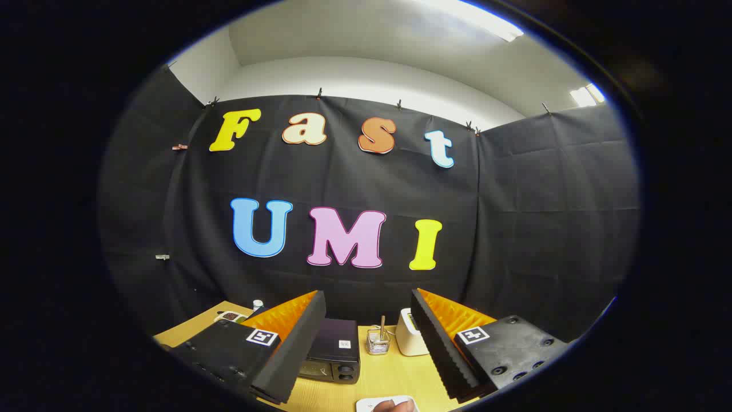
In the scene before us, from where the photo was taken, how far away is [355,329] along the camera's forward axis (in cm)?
45.4

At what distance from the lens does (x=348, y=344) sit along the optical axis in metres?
0.366

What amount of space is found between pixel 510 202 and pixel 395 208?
691mm

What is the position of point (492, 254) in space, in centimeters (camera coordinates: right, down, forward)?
(70.4, 27.5, 90.1)

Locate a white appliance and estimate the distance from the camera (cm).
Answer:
(409, 339), 45.0 cm

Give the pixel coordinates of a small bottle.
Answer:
(258, 305)

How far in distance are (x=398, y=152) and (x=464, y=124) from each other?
80.8 cm

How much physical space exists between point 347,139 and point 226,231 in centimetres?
82.8

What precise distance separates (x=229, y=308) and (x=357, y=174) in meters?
1.067

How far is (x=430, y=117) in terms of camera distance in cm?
109.1

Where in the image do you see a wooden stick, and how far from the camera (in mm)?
[382, 326], 556 mm

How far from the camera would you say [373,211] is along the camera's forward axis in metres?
0.891

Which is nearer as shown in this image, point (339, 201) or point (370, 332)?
point (370, 332)

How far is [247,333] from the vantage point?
0.057m

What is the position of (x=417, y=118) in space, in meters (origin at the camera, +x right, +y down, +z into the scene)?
(0.300, -0.710, 1.054)

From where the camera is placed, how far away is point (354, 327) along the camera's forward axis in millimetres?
468

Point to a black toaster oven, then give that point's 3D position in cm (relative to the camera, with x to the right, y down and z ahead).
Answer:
(334,352), at (-8.7, 38.1, 32.2)

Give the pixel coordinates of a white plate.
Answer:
[372,403]

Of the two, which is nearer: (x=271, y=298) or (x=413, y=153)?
(x=271, y=298)

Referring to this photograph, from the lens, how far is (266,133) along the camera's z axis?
2.650ft

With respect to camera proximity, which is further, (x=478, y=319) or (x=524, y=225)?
(x=524, y=225)

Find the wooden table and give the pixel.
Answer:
(395, 375)

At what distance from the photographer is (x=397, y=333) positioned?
603 millimetres
